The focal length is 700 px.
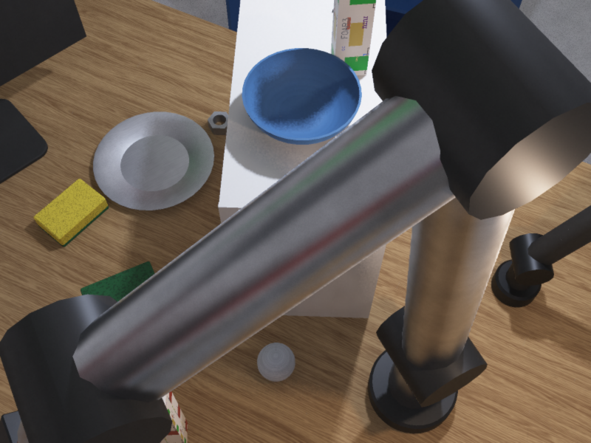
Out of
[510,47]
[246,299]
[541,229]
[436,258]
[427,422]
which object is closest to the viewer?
[510,47]

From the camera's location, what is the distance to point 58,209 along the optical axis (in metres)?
1.17

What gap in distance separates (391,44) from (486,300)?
2.575 ft

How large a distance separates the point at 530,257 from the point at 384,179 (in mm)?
679

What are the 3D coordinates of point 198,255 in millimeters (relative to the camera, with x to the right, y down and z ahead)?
(-64, 23, 462)

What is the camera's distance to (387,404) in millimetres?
1002

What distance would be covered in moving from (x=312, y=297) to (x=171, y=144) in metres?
0.42

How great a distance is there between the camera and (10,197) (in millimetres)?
1218

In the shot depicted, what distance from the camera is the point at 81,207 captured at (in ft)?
3.85

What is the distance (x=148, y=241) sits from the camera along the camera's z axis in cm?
117.4

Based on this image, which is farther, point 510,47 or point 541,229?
point 541,229

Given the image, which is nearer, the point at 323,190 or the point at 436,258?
the point at 323,190

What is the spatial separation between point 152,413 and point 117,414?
0.090ft

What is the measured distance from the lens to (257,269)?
440 millimetres

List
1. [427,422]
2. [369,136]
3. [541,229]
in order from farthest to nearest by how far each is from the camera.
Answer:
[541,229] → [427,422] → [369,136]

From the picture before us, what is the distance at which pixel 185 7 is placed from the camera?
8.420 ft

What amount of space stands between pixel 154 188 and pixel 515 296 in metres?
0.63

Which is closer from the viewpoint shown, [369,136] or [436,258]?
[369,136]

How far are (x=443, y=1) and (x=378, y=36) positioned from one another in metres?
0.58

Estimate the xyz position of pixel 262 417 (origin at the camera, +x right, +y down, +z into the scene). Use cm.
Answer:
(-4.8, 28.8, 102.7)

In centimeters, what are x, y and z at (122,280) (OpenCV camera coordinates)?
(-27.1, 9.3, 109.5)

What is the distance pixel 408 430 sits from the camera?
100.1 cm

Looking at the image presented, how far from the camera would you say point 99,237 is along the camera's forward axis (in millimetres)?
1178
